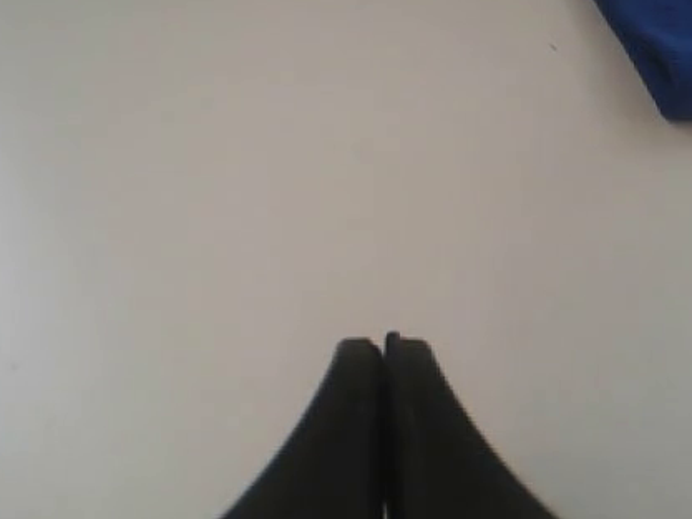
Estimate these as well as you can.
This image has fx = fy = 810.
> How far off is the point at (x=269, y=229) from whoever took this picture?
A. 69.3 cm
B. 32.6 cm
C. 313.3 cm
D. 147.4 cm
B
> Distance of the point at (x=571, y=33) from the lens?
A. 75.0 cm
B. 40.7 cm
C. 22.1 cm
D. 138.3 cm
B
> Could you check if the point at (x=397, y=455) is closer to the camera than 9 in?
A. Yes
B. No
A
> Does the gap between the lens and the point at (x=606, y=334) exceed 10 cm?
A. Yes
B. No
A
